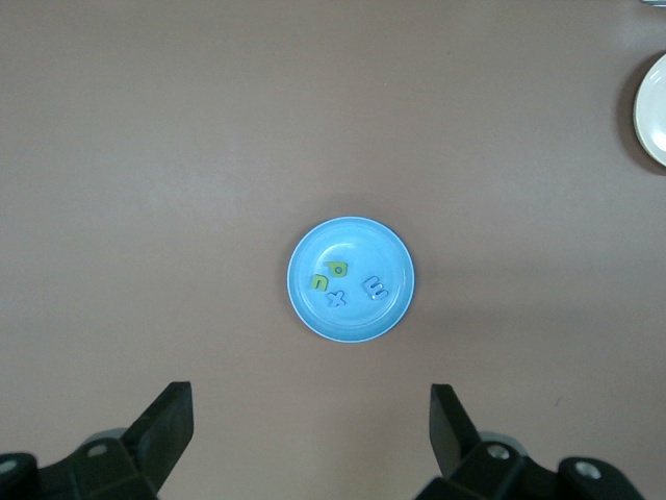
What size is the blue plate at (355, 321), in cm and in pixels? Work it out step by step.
Actual size ≈ 20.1 cm
Opposite edges: (286, 279), (414, 279)
Size in the image = 414 - 286 = 128 px
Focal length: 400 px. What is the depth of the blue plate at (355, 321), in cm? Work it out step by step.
Distance from the camera = focal length · actual size / size in the image = 400 · 20.1 / 128 = 62.8 cm
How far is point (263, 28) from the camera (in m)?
0.62
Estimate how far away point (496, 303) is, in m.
0.67
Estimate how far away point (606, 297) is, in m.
0.67
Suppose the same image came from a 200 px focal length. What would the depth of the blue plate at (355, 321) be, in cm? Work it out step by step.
Distance from the camera = focal length · actual size / size in the image = 200 · 20.1 / 128 = 31.4 cm
